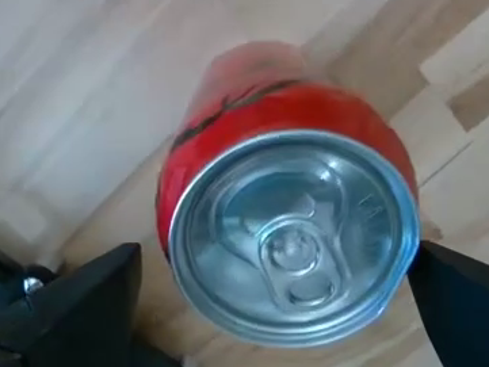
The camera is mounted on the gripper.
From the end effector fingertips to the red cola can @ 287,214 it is 20 mm.
